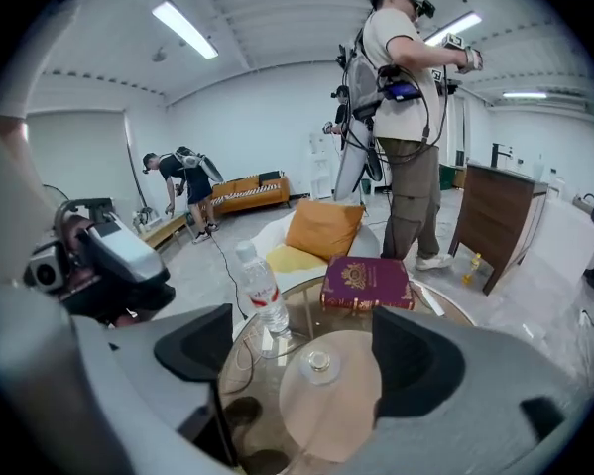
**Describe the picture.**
A fisheye view past a gripper shows a round glass table with a clear bottle and a dark red book-like object, with two people wearing backpack gear in a white room behind it.

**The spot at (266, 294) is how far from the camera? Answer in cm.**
about 26.0 cm

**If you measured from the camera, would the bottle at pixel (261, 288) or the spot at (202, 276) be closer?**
the bottle at pixel (261, 288)

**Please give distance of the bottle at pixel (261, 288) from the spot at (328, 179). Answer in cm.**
about 297.0 cm

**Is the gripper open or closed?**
It is open.

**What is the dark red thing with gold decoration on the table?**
It looks like a thick book or a book-shaped box with a gold emblem.

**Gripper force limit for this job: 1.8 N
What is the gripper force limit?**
1.8 N

